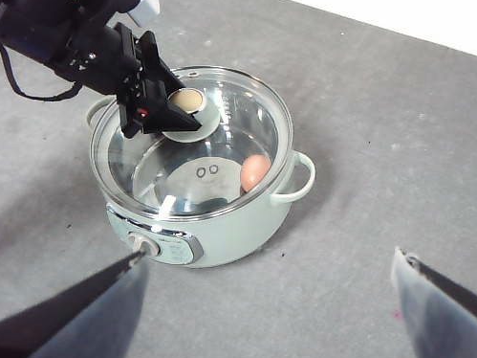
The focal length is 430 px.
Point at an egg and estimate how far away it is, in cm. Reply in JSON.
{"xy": [254, 170], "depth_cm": 54.6}
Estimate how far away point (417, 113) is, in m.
0.713
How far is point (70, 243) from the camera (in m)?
0.579
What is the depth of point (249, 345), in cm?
50.4
